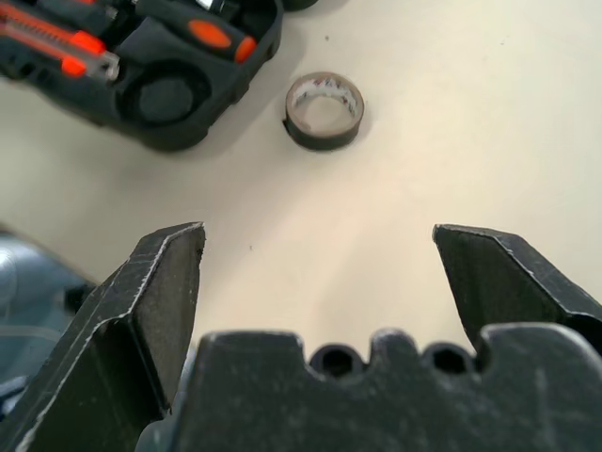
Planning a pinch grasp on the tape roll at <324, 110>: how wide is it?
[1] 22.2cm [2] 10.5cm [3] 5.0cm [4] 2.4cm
3
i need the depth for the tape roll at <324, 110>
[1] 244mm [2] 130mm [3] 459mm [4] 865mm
1
